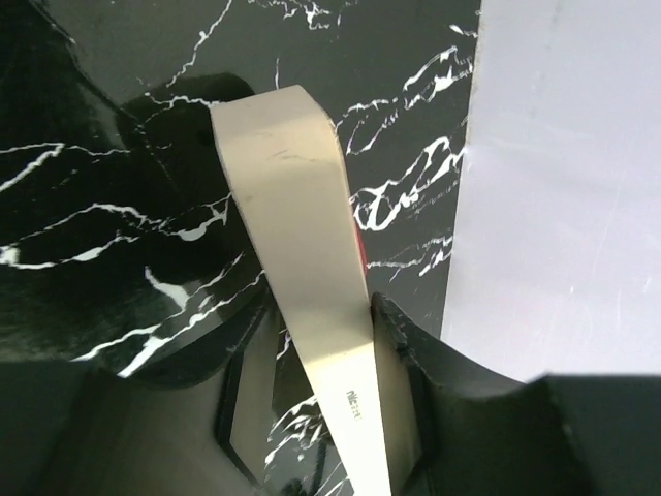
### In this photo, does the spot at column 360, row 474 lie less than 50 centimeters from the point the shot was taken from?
yes

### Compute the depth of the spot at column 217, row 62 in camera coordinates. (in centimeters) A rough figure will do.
Its depth is about 12 centimeters.

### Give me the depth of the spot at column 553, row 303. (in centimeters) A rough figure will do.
25 centimeters.

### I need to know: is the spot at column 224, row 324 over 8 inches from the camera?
no

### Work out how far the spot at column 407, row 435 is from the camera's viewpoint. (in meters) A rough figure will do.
Roughly 0.08 meters from the viewpoint.

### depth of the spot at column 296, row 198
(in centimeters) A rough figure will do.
10 centimeters.

